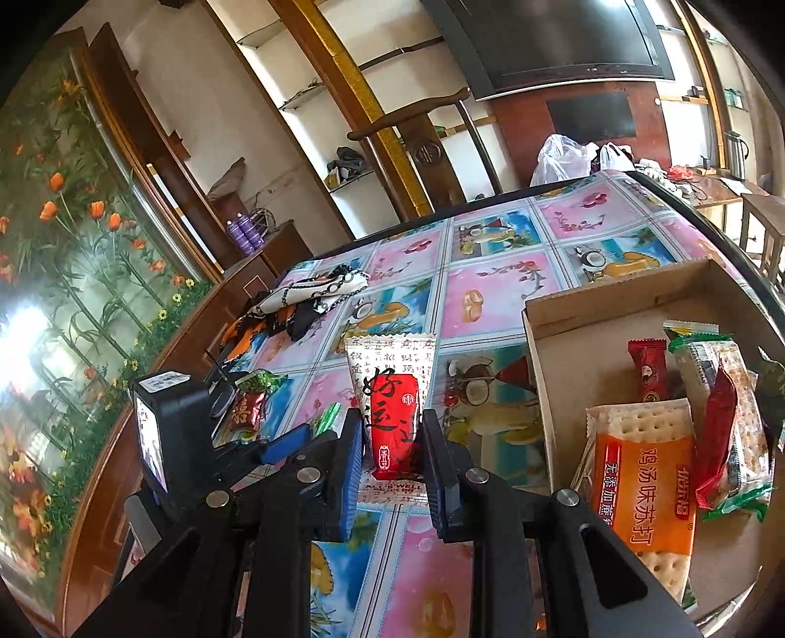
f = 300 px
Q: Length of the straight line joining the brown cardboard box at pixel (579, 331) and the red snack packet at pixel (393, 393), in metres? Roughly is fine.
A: 0.19 metres.
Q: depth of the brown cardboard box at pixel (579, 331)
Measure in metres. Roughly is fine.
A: 0.22 metres.
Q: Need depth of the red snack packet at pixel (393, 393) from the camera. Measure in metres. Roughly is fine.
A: 0.11 metres.
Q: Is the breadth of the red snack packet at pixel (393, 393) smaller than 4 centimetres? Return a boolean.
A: True
